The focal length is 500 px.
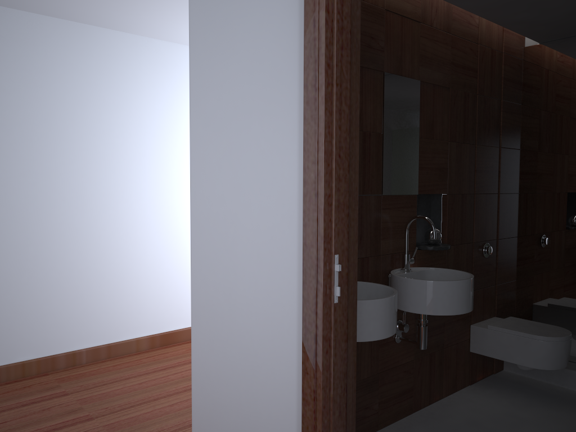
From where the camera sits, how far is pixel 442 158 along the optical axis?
298 centimetres

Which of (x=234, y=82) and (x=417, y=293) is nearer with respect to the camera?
(x=234, y=82)

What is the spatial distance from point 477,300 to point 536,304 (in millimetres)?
569

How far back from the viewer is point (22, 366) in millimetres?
3390

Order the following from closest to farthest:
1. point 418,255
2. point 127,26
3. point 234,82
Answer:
1. point 234,82
2. point 418,255
3. point 127,26

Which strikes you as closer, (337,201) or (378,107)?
(337,201)

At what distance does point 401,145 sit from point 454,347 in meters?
1.38

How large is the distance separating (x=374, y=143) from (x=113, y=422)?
2081mm

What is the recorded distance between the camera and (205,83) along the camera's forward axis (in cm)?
190

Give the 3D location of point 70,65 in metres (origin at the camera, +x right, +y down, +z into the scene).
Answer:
(-1.54, -1.06, 3.53)

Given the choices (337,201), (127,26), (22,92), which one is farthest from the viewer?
(127,26)

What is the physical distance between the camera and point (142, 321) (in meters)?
3.97

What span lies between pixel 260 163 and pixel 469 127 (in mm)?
1986

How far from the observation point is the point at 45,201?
3461mm

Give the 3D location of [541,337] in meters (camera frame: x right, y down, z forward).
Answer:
(1.50, 0.72, 2.95)

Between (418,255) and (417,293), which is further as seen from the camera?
(418,255)

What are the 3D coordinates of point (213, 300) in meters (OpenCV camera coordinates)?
(-0.29, 0.32, 1.91)

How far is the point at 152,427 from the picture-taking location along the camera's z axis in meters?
2.71

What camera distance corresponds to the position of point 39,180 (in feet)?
11.3

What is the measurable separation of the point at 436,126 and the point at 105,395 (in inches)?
103

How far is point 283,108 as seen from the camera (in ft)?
5.11

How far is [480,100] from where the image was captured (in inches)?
127

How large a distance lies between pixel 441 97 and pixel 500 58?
764 millimetres
